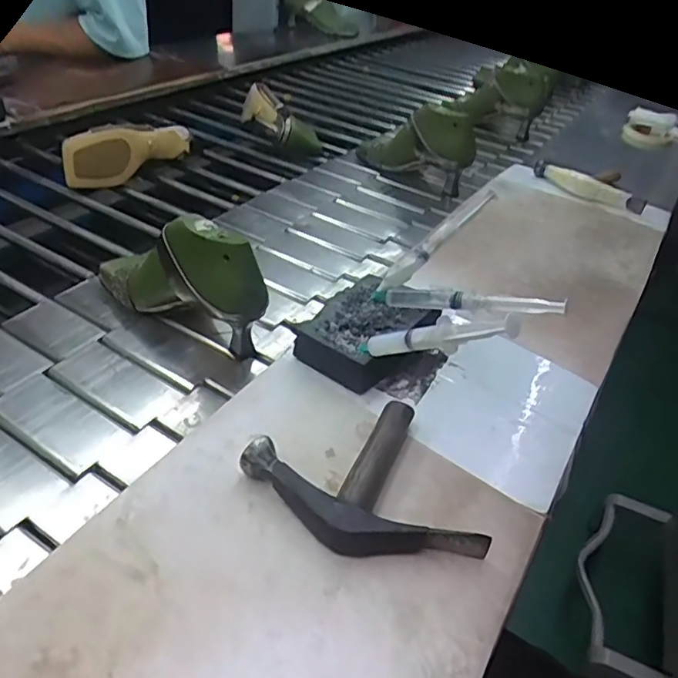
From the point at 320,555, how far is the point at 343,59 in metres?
1.68

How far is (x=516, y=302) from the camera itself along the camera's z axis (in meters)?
0.49

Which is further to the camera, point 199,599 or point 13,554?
point 13,554

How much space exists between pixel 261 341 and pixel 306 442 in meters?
0.20

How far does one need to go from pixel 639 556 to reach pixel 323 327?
0.99m

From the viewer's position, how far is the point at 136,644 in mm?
323

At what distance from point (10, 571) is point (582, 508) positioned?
1147 mm

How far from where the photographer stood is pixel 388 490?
427 mm

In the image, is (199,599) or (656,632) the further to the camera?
(656,632)

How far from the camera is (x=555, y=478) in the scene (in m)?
0.45

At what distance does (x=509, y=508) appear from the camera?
16.53 inches

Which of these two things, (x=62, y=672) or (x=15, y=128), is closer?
(x=62, y=672)

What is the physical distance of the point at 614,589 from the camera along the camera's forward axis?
118.2cm

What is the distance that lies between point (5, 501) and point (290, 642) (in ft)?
0.85

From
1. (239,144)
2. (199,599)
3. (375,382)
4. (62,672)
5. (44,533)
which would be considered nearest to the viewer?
(62,672)

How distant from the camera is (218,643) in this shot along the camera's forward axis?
13.06 inches

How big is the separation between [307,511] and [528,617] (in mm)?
811

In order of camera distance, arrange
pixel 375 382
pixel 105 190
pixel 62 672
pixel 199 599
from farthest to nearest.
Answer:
pixel 105 190
pixel 375 382
pixel 199 599
pixel 62 672

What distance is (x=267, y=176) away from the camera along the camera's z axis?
1.00 metres

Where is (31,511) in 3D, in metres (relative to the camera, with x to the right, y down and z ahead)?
(-0.232, 0.130, 0.444)

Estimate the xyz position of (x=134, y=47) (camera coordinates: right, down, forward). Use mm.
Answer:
(-439, -626, 1264)

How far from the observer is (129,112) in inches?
46.80

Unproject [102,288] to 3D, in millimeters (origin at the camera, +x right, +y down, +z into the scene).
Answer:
(-273, -58, 678)
